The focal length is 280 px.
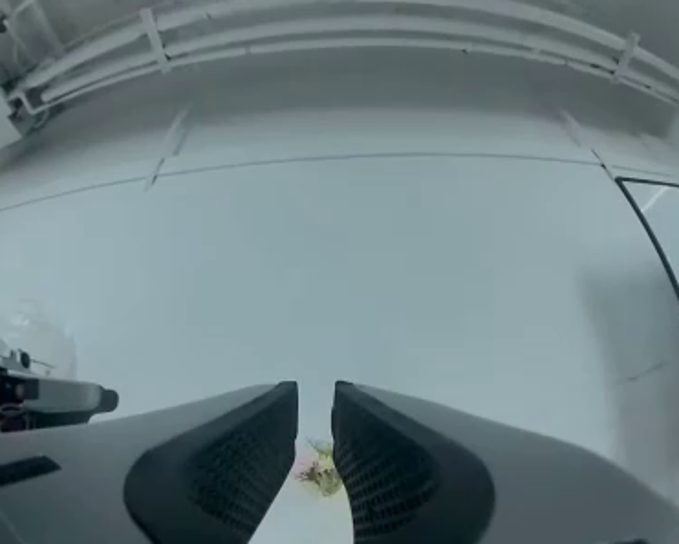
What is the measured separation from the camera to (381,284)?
3.107 feet

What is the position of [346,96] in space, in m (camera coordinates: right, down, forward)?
(0.058, -1.123, 1.576)

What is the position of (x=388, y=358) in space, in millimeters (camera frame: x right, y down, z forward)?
(150, 262, 832)

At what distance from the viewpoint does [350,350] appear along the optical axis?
0.846 metres

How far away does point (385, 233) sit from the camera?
3.434ft

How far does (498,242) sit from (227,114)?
1.689 meters

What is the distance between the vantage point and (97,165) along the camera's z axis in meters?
1.342

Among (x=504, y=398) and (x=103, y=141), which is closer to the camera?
(x=504, y=398)

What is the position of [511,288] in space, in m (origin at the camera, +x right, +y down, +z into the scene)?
(0.622, 0.068, 0.929)

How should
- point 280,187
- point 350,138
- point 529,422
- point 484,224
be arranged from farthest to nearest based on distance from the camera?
point 350,138 → point 280,187 → point 484,224 → point 529,422

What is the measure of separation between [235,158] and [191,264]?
2.070 feet

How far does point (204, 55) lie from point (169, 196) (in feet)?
2.875

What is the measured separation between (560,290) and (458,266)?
427 mm

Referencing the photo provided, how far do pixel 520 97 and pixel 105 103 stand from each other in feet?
11.719

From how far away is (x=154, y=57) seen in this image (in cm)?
113.7

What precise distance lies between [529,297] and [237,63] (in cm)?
264.5

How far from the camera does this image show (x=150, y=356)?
822 mm

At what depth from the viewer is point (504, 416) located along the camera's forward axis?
73.5 cm

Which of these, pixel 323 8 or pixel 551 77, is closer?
pixel 323 8

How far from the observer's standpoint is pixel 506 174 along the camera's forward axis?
1.206 m

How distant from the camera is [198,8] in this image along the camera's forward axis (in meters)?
0.972

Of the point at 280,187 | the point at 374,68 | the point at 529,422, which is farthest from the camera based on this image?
the point at 374,68

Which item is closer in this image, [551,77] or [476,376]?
[476,376]
